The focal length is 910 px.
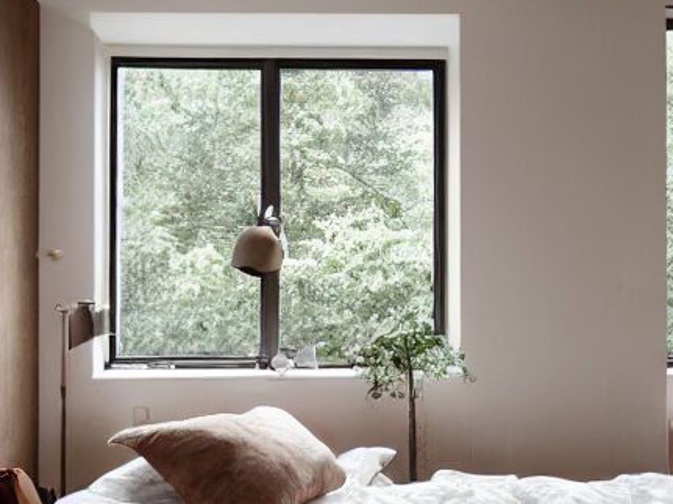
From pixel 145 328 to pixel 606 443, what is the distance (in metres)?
2.21

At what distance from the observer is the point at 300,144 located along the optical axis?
4.48 m

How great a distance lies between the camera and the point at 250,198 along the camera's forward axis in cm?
447

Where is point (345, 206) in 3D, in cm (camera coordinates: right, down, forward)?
(5, -22, 448)

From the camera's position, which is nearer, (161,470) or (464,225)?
(161,470)

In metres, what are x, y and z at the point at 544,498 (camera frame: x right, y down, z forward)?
(0.63, 0.75, 2.73)

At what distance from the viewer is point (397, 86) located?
4481 millimetres

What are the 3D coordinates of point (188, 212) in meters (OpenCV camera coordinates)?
(-0.71, -0.19, 4.48)

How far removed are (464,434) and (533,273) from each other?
0.76m

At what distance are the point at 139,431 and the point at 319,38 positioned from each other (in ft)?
7.06

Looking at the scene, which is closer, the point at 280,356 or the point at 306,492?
the point at 306,492

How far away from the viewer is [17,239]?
386 cm

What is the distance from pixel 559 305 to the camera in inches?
154

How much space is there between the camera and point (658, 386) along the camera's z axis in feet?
12.7

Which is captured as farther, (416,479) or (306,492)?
(416,479)

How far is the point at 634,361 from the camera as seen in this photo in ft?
12.7

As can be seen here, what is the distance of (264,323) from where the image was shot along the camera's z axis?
4.44m

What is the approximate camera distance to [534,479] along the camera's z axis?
2.96 meters

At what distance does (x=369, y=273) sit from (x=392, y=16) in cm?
124

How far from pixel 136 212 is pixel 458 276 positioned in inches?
62.2

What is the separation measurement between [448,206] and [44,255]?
1834 mm
